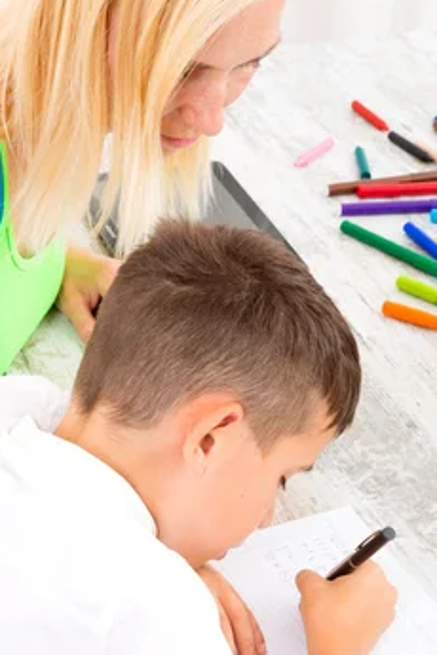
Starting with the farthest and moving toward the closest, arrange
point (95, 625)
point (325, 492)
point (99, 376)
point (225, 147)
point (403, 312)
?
point (225, 147), point (403, 312), point (325, 492), point (99, 376), point (95, 625)

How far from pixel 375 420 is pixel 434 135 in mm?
522

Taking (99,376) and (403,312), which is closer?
(99,376)

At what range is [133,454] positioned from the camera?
0.81m

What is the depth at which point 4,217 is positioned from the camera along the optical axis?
1.01 metres

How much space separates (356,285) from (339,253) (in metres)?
0.06

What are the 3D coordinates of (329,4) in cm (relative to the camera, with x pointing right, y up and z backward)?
(23, 68, -248)

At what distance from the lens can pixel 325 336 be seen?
2.72 ft

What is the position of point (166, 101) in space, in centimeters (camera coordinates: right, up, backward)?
(-4, 19, -97)

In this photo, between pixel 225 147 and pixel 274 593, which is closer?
pixel 274 593

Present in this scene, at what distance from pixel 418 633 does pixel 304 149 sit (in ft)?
2.34

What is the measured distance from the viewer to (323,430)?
33.3 inches

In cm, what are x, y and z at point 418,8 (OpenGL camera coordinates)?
(44, 70, -261)

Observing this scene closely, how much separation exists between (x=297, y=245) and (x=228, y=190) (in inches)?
5.7

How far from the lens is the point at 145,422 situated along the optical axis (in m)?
0.80

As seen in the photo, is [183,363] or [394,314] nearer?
[183,363]

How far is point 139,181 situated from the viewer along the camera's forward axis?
3.35 feet

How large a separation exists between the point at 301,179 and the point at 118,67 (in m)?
0.46

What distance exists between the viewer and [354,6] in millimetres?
2492

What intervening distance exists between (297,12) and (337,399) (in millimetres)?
1798

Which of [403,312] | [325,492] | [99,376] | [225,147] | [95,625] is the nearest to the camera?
[95,625]

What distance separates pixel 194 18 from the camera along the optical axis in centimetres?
92

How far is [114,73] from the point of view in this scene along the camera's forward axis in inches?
37.6
